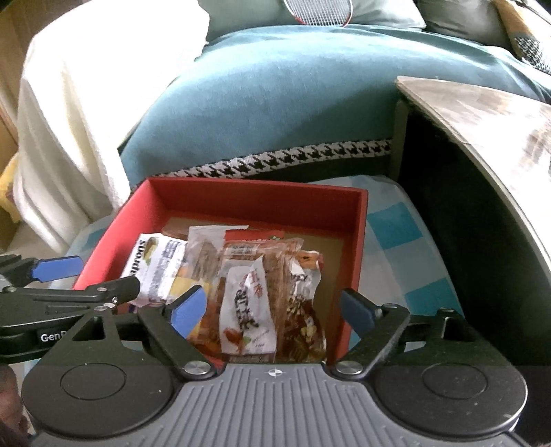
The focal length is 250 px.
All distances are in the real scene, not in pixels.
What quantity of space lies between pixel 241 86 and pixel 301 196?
0.150 metres

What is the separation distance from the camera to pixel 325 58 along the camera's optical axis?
0.892 feet

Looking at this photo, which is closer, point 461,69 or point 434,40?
point 461,69

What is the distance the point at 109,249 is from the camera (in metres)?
0.279

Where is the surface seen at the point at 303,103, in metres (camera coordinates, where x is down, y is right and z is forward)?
(-0.145, 0.034, 0.263)

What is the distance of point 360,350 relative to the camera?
2.49 inches

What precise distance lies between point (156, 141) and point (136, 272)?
163mm

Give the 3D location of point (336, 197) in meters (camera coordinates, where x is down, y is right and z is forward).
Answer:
(-0.035, 0.063, 0.252)

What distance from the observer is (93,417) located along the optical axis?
32mm

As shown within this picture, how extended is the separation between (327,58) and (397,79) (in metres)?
0.094

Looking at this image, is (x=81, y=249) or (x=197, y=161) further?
(x=81, y=249)

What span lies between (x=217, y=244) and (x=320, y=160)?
0.161m

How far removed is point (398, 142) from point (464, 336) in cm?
28.9

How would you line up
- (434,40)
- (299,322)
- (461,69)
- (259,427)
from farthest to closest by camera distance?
(434,40), (461,69), (299,322), (259,427)

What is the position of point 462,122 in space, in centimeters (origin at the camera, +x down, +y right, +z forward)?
(-10.7, 18.4, 18.3)

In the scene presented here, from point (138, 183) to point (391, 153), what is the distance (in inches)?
13.87

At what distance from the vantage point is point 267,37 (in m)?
0.425

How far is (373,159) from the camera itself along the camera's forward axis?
317mm

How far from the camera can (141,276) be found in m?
0.244

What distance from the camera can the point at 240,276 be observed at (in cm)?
23.0

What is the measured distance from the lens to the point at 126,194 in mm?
304

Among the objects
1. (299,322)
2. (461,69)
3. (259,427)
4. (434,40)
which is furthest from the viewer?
(434,40)

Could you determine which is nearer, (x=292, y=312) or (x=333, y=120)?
(x=292, y=312)
